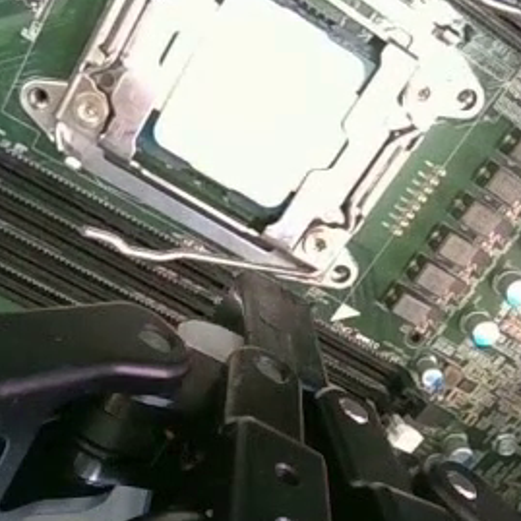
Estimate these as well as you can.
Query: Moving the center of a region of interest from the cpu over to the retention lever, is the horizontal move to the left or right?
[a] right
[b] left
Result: b
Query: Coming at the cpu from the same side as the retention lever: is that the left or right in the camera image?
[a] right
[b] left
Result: b
